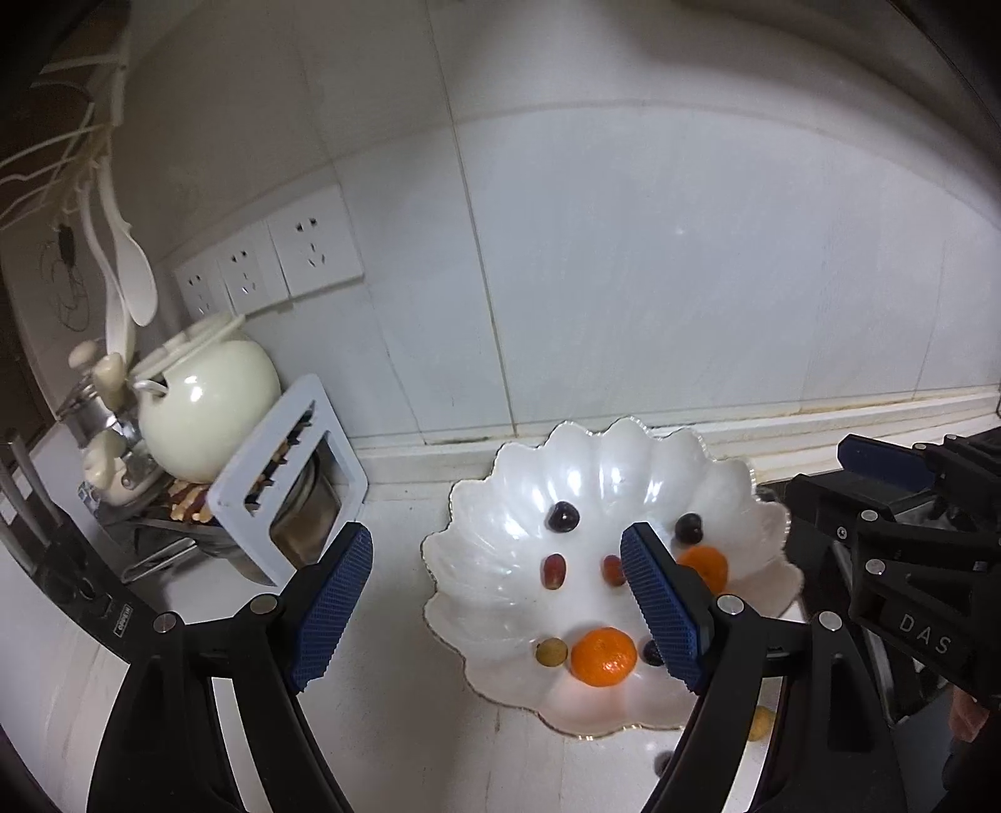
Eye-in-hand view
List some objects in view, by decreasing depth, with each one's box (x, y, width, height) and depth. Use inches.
- dark purple grape: [546, 501, 34, 32], 13.2 in
- white wall socket: [173, 251, 59, 70], 13.0 in
- white scalloped bowl: [422, 418, 380, 319], 12.6 in
- white wall socket: [214, 221, 75, 94], 12.4 in
- white wall socket: [267, 185, 96, 111], 11.8 in
- dark purple grape: [674, 513, 29, 32], 11.6 in
- cream ceramic pot: [133, 316, 147, 167], 9.9 in
- orange tangerine: [677, 544, 51, 51], 9.6 in
- dark purple grape: [641, 639, 23, 28], 8.9 in
- orange tangerine: [571, 627, 67, 60], 8.4 in

